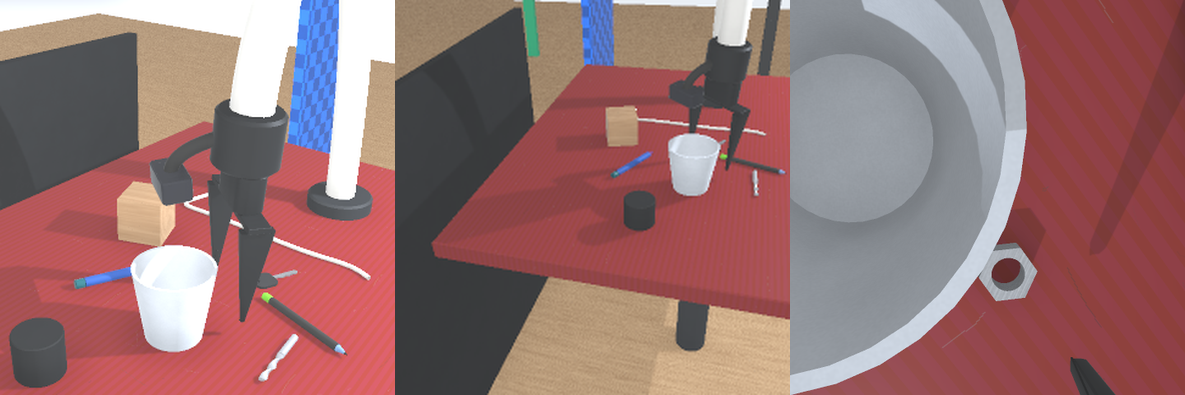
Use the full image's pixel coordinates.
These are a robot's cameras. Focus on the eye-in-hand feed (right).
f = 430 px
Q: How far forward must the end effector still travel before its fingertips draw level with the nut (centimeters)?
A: Around 1.6 centimetres
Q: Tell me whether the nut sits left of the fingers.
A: No
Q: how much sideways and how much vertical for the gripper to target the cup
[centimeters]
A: 2.5 centimetres to the left; 5.2 centimetres up
